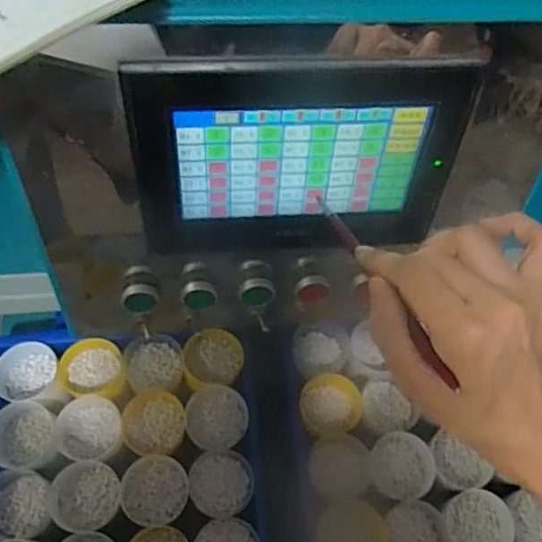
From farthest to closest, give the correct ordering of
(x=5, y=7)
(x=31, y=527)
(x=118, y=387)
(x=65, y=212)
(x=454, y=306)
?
(x=65, y=212) → (x=118, y=387) → (x=31, y=527) → (x=454, y=306) → (x=5, y=7)

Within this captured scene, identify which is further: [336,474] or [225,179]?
[336,474]

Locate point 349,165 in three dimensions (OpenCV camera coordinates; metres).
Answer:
(0.050, -0.068, 0.374)

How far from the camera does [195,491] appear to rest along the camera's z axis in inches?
22.11

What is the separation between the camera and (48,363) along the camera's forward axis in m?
0.626

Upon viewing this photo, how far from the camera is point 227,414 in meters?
0.606

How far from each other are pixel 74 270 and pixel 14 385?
175 millimetres

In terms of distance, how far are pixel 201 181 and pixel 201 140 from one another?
0.105ft

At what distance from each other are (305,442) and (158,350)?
18.2 cm

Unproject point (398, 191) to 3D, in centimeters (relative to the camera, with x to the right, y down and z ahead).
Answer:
(8.6, -5.4, 39.6)

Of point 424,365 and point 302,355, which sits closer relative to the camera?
point 424,365

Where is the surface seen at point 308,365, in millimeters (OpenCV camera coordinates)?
(41, 104, 645)

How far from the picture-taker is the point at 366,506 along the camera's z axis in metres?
0.570

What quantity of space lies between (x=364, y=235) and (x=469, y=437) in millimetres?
166

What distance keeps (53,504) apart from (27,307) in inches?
8.65

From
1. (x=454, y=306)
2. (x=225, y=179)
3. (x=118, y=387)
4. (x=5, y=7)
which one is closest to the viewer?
(x=5, y=7)

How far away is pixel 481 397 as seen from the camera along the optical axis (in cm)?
28.4

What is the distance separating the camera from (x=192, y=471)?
0.568m

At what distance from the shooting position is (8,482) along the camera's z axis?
1.841 ft

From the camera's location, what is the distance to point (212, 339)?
24.89 inches

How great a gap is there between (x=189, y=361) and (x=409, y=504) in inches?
10.41

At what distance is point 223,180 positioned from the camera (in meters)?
0.373

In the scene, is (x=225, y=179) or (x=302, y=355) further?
(x=302, y=355)
